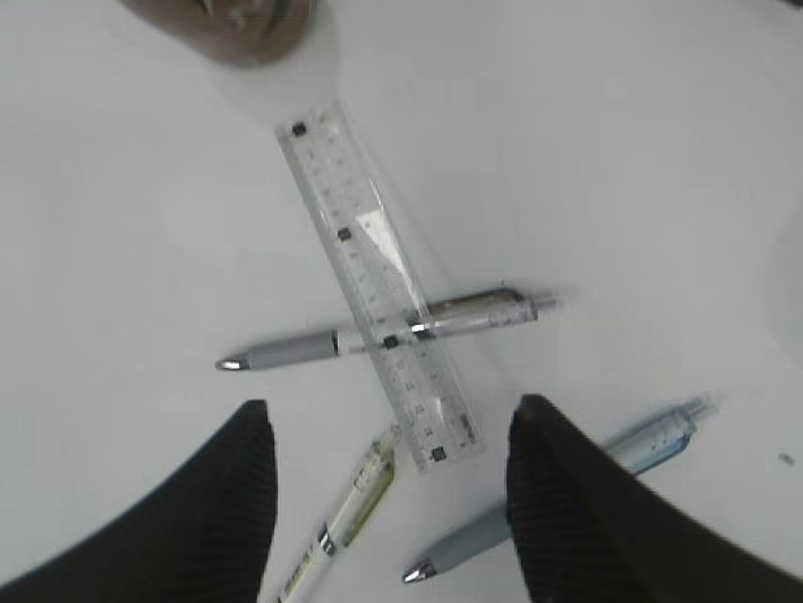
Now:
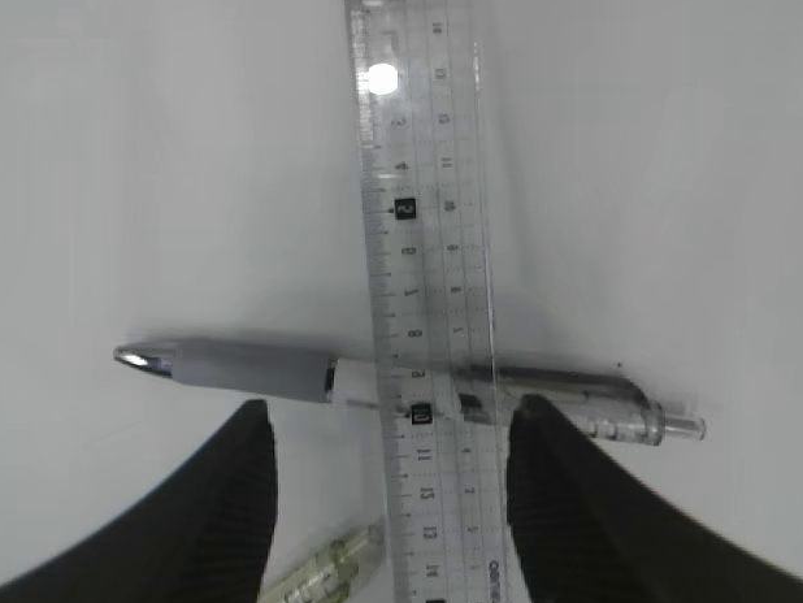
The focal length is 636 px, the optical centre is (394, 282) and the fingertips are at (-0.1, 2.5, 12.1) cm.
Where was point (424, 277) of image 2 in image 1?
[366, 266]
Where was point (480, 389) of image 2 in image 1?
[419, 317]
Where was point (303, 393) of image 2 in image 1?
[324, 354]
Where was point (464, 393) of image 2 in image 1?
[411, 322]
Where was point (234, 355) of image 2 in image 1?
[281, 346]
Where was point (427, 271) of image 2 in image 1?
[367, 263]
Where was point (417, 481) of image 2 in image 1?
[402, 381]
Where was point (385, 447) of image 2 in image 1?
[376, 367]
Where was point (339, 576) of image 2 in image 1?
[382, 459]
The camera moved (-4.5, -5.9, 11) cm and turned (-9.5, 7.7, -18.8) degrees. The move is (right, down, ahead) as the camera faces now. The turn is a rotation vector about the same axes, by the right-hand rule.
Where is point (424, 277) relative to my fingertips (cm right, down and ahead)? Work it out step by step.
In image 1: (366, 266)
Lens distortion: small
Without the rotation = (366, 266) rotated by (9.5, -7.7, 18.8) degrees = (304, 137)
Shift in y = 137 - 277 = -140 px
Pixels from centre = 137 - 282 = -145 px
Depth = (focal length · move down - pixels from centre · move ahead) / shift = (636 · (-5.9) - (-145) · 11) / (-140) = (-3752.4 - (-1595)) / (-140) = -2157.4 / (-140) = 15.4 cm
Right of the camera = (x - centre x) · depth / focal length = (424 - 394) · 15.4 / 636 = 0.7 cm
Down from the camera = (y - centre y) · depth / focal length = (277 - 282) · 15.4 / 636 = -0.1 cm
From the fingertips = (right, down, depth) - fingertips = (0.7, -0.1, 15.4) - (-0.1, 2.5, 12.1) = (0.8, -2.6, 3.3) cm
Would the fingertips close on that exact spot? no
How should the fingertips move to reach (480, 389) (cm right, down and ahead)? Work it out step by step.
In image 1: (419, 317)
Lens distortion: small
Without the rotation = (419, 317) rotated by (9.5, -7.7, 18.8) degrees = (339, 205)
Shift in y = 205 - 389 = -184 px
Pixels from centre = 205 - 282 = -77 px
Depth = (focal length · move down - pixels from centre · move ahead) / shift = (636 · (-5.9) - (-77) · 11) / (-184) = (-3752.4 - (-847)) / (-184) = -2905.4 / (-184) = 15.8 cm
Right of the camera = (x - centre x) · depth / focal length = (480 - 394) · 15.8 / 636 = 2.1 cm
Down from the camera = (y - centre y) · depth / focal length = (389 - 282) · 15.8 / 636 = 2.7 cm
From the fingertips = (right, down, depth) - fingertips = (2.1, 2.7, 15.8) - (-0.1, 2.5, 12.1) = (2.2, 0.2, 3.7) cm
Would the fingertips close on that exact spot? no
